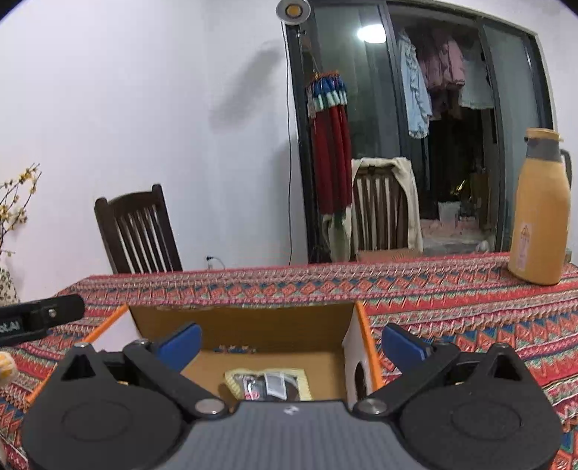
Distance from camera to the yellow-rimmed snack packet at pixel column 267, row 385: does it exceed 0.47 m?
No.
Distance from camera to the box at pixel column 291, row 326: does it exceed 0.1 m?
Yes.
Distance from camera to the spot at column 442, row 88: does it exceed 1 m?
Yes.
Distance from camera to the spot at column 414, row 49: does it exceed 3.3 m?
No.
